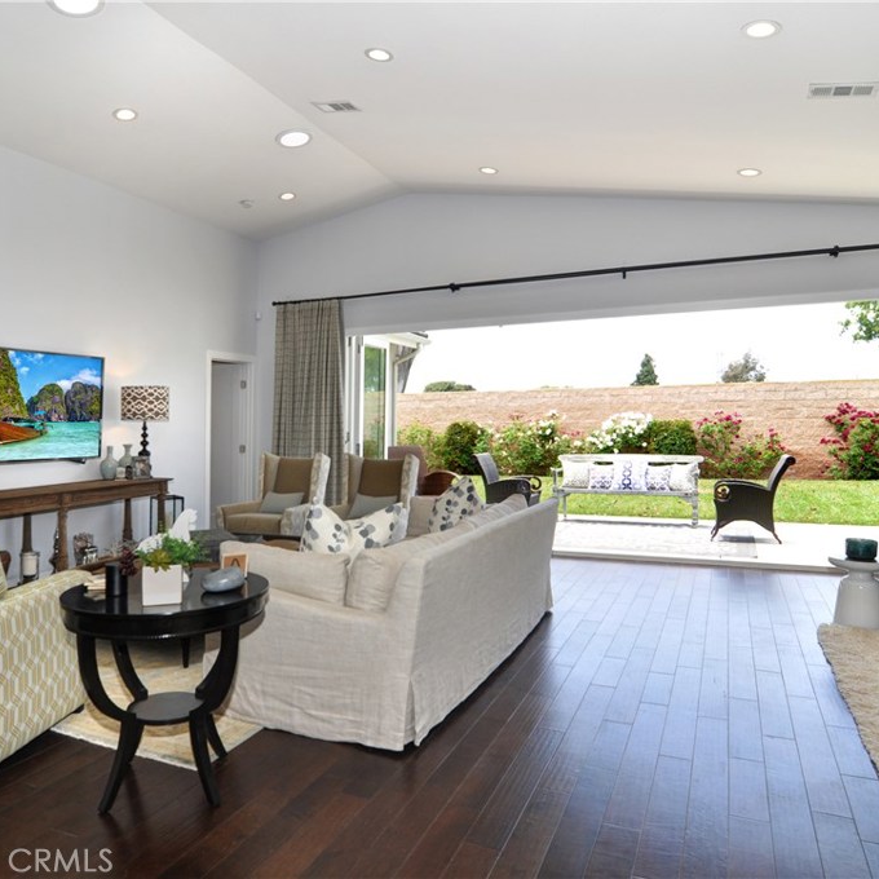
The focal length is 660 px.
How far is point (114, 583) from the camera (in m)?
2.325
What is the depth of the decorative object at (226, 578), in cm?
247.1
